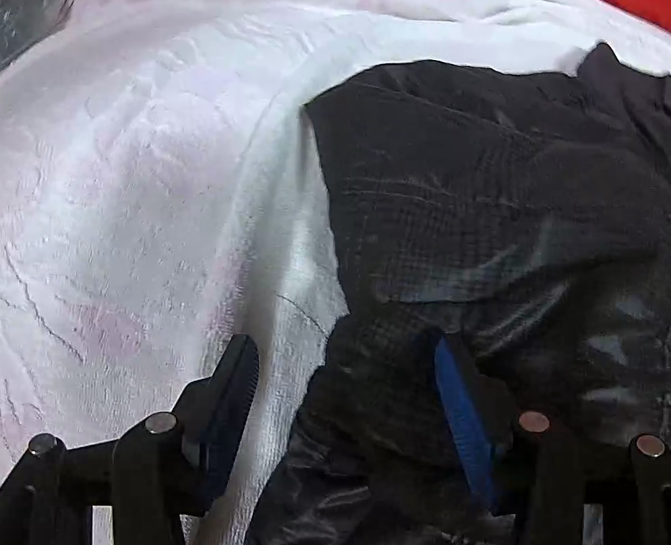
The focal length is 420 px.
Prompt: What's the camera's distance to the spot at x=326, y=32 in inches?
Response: About 11.5 inches.

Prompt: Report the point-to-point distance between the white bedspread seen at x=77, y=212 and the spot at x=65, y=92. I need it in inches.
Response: The distance is about 5.3 inches.

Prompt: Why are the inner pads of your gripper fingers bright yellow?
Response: They aren't yellow; the visible inner pad is blue.

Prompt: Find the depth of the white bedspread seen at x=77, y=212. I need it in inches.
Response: Somewhere near 7.8 inches.

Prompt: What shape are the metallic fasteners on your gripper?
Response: They are round, like small discs.

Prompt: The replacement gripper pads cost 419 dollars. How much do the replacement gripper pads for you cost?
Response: They cost 419 dollars.

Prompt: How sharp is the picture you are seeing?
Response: Somewhat soft and grainy.

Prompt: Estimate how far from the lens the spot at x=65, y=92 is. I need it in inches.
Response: It's roughly 9.8 inches from the lens.

